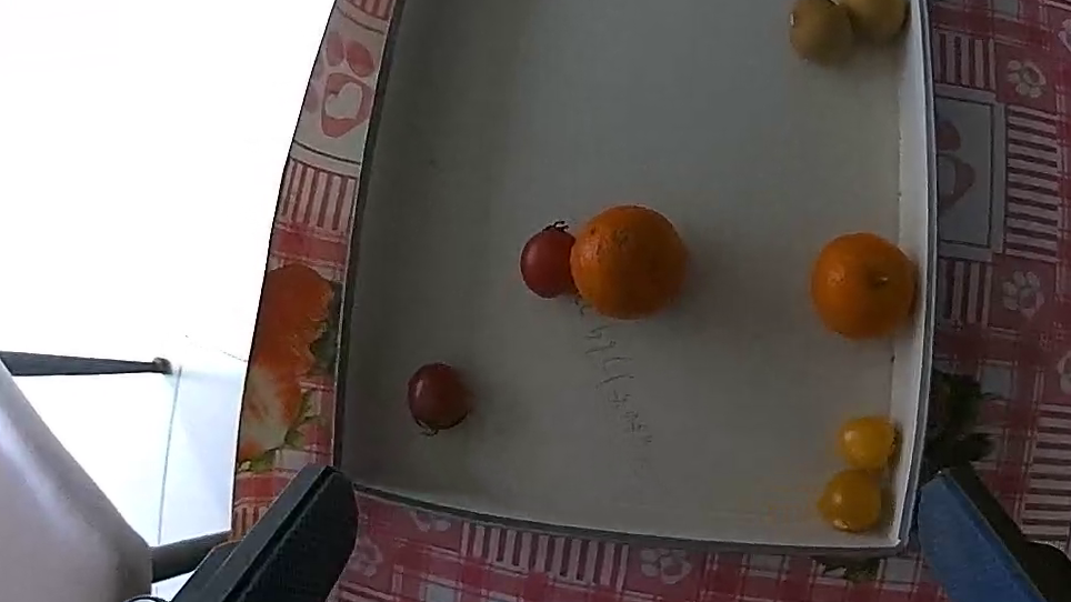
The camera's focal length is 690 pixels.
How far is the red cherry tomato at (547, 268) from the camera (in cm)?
25.6
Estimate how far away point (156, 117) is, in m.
1.05
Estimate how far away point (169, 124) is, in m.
1.04
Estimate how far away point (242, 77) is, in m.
1.03
